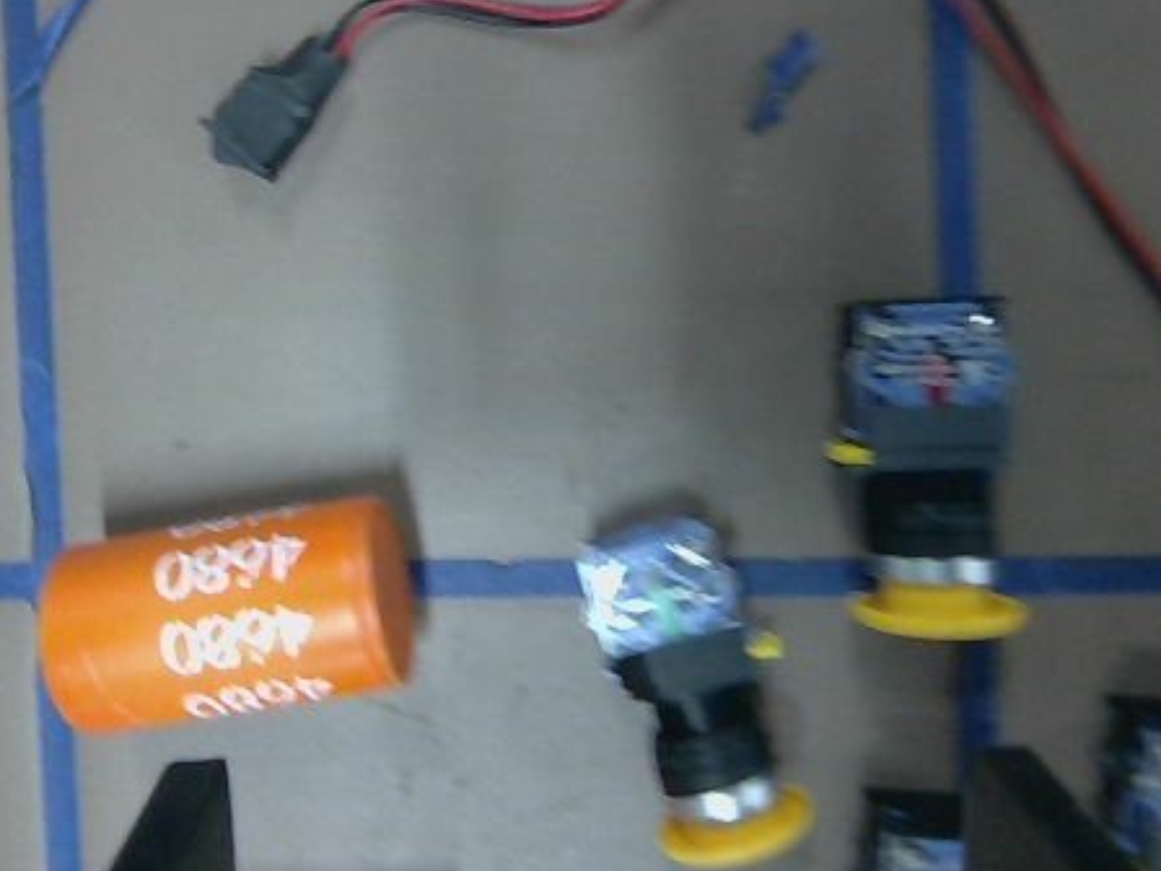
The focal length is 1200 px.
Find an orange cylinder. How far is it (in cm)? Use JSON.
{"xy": [242, 615], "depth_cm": 27.5}
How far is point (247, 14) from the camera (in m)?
0.313
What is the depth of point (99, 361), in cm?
32.1
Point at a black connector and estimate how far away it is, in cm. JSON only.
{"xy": [275, 99], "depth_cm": 29.9}
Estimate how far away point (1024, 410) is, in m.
0.304
